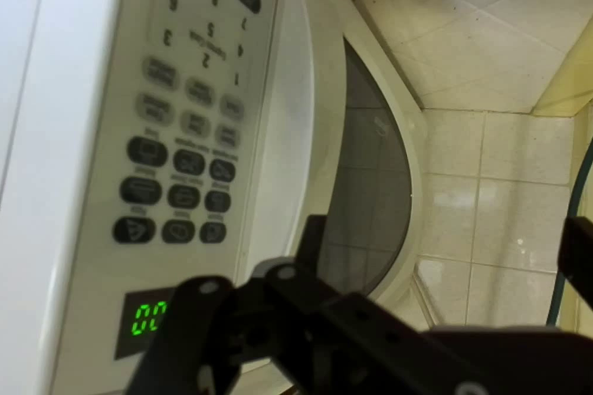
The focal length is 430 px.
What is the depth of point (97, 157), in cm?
11.9
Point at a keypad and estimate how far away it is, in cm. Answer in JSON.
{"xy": [148, 154], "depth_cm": 13.5}
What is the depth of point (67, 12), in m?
0.121
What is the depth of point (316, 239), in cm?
13.6
